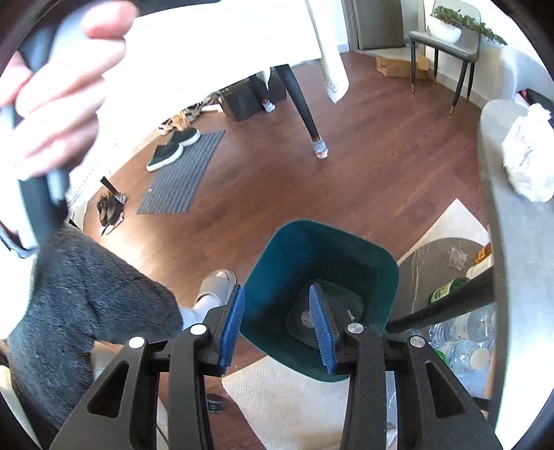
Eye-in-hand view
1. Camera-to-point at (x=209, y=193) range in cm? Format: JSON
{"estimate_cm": 86.3}
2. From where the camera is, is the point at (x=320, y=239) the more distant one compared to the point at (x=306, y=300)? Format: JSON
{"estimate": false}
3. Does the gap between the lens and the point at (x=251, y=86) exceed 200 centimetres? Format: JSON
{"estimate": false}
